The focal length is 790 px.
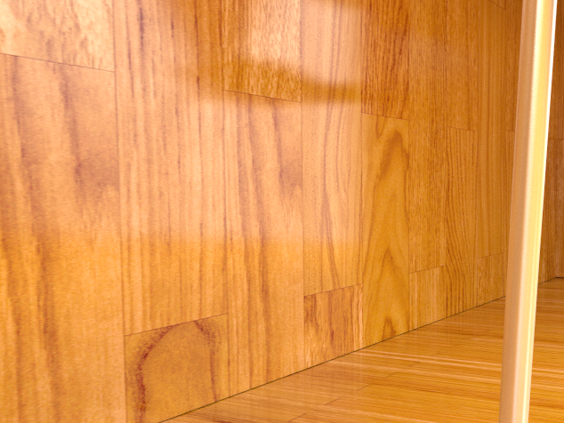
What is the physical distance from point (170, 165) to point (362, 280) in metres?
0.32

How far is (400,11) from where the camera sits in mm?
928

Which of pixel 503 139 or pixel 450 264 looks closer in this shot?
pixel 450 264

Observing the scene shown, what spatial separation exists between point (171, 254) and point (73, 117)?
0.43ft

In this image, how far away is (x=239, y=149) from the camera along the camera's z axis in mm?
678

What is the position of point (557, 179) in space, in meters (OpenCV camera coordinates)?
(0.53, -0.06, 1.49)

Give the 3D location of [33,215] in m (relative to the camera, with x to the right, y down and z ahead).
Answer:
(-0.15, 0.00, 0.51)

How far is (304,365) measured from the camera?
0.76 meters

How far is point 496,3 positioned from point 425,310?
51 centimetres

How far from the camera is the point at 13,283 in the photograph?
494 millimetres

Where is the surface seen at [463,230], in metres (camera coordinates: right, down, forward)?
(0.26, 0.03, 1.10)

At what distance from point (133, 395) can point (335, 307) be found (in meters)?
0.29

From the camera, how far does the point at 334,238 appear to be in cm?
81

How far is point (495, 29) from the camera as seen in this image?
3.92 feet

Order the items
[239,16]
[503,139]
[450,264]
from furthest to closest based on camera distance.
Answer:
[503,139] > [450,264] > [239,16]

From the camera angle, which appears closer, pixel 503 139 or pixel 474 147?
pixel 474 147

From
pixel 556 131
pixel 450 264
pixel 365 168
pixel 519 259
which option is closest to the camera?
pixel 519 259

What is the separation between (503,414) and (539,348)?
56cm

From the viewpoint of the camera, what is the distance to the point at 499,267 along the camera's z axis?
123cm

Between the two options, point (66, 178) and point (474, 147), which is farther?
point (474, 147)

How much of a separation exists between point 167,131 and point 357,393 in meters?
0.27

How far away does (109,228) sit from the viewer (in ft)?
1.83

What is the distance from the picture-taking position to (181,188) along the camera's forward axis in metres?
0.62
